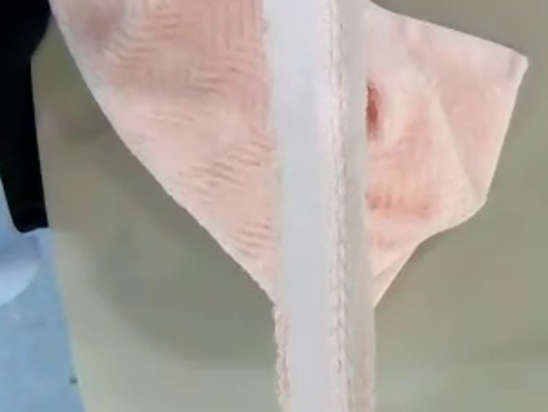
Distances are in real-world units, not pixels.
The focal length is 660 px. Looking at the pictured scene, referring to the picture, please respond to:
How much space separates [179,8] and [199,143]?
3.91 inches

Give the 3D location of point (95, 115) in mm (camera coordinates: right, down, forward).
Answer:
(-140, -72, 504)

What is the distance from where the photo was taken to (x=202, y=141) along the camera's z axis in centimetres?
41.0

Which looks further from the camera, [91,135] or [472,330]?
[91,135]

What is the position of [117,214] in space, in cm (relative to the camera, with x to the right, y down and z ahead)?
(-12.4, 0.5, 51.2)

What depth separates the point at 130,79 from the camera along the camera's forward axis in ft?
1.29

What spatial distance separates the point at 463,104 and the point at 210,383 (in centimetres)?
28.8

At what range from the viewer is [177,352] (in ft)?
1.70

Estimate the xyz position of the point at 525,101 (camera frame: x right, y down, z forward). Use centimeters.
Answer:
(16.3, -7.2, 41.1)

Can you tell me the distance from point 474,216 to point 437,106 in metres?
0.09

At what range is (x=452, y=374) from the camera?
0.46 metres

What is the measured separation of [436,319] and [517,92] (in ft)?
0.56

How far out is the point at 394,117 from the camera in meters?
0.39

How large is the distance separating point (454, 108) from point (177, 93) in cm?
17.8

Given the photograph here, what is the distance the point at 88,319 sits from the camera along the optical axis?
537 millimetres

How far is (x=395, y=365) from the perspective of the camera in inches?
18.37

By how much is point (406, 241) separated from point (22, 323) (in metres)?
0.33

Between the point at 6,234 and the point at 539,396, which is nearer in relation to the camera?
the point at 539,396

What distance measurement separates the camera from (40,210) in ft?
1.81

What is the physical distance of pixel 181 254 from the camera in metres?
0.50
